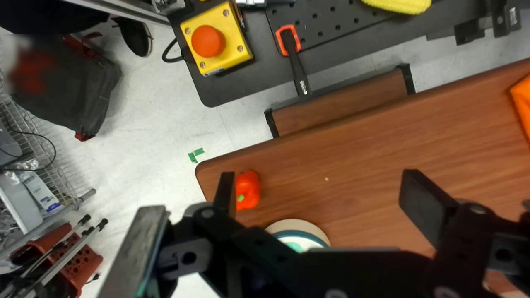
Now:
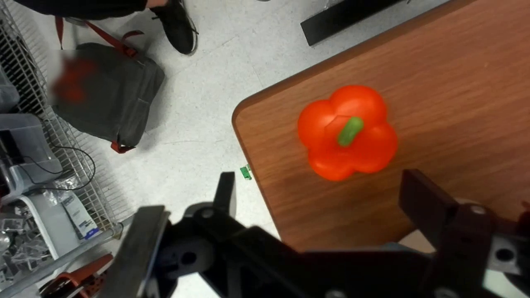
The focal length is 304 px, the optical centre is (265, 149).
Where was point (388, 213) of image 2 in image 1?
[264, 217]
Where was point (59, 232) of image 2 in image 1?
[24, 207]
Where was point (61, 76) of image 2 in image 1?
[18, 66]
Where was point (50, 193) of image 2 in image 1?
[12, 174]
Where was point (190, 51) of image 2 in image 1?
[145, 55]
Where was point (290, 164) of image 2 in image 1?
hidden
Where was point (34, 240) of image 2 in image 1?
[3, 215]
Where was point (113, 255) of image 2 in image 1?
[72, 225]
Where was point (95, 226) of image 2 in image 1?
[57, 201]
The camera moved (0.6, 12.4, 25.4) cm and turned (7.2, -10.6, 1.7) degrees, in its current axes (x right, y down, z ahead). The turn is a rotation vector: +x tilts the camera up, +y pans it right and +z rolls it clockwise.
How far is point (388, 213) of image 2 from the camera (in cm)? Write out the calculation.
Match in image 1: (264, 217)
Lens distortion: small
Corrected for the turn = (264, 217) rotated by (-7.2, 10.6, -1.7) degrees = (325, 259)
Disparity in x = 325 - 388 = -63 px
Pixels from centre = 325 - 265 = 60 px
Depth = (focal length · move right - pixels from centre · move ahead) / disparity = (304 · 0.6 - 60 · 25.4) / (-63) = (182.4 - 1524) / (-63) = -1341.6 / (-63) = 21.3 cm
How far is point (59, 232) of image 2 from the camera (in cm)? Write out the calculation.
Match in image 1: (24, 207)
Lens distortion: small
Corrected for the turn = (24, 207) rotated by (-7.2, 10.6, -1.7) degrees = (101, 244)
Disparity in x = 101 - 59 = 42 px
Pixels from centre = 101 - 265 = -164 px
Depth = (focal length · move right - pixels from centre · move ahead) / disparity = (304 · 0.6 - (-164) · 25.4) / 42 = (182.4 - (-4165.6)) / 42 = 4348 / 42 = 103.5 cm
